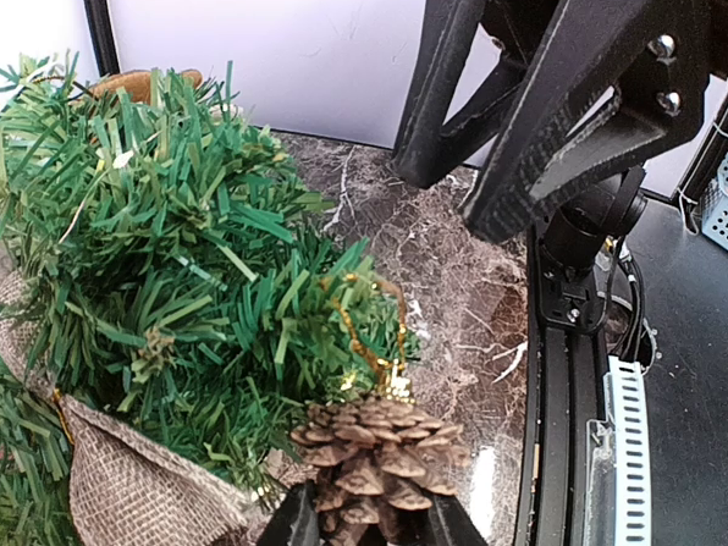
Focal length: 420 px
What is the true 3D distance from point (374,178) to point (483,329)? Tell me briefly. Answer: Best guess: 9.4 inches.
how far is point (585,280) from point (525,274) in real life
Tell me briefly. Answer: Looks like 2.7 inches.
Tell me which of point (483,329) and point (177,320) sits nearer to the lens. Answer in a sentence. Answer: Point (177,320) sits closer.
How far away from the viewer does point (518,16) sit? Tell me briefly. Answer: 4.0 inches from the camera.
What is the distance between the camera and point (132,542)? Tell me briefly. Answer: 2.8 inches.
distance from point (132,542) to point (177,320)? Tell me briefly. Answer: Approximately 2.1 inches.
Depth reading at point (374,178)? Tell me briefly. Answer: 20.1 inches or so.
